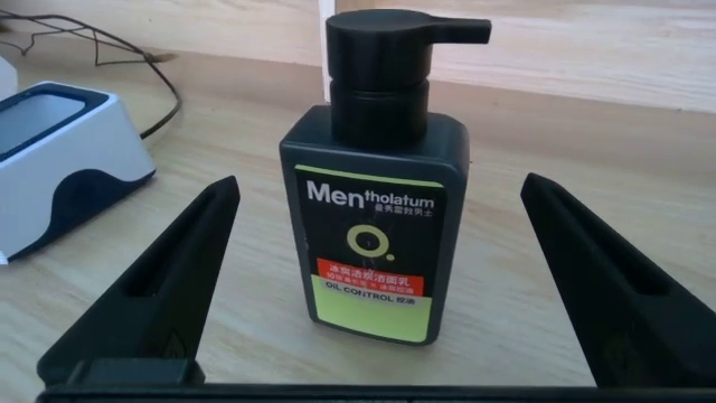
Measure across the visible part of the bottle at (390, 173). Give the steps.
Real size ≈ 6.2 cm
Opposite edges: (281, 156), (466, 185)
Size in the image = √((466 − 281)² + (185 − 156)²) = 187 px
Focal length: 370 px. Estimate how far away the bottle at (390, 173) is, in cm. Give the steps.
Distance = focal length × real size ÷ size in the image = 370 × 6.2 ÷ 187 = 12.3 cm
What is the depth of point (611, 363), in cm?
8.0
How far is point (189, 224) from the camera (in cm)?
9.7
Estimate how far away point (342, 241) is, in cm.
14.2
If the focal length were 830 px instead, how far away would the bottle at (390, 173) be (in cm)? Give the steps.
Distance = focal length × real size ÷ size in the image = 830 × 6.2 ÷ 187 = 27.5 cm
